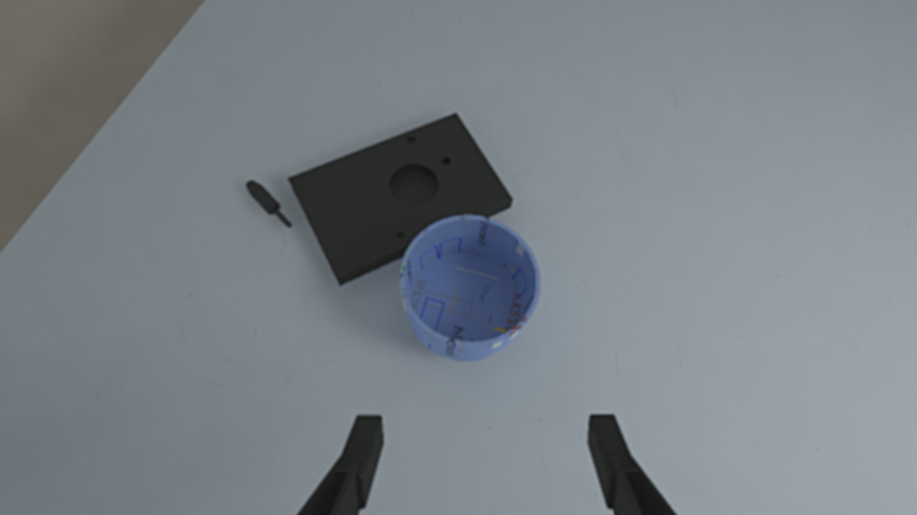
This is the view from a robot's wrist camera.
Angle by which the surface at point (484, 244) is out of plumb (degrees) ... 3 deg
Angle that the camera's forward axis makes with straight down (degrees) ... 24 deg
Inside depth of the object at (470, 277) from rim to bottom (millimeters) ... 45 mm
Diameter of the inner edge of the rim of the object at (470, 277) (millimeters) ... 76 mm
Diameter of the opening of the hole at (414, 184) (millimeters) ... 35 mm
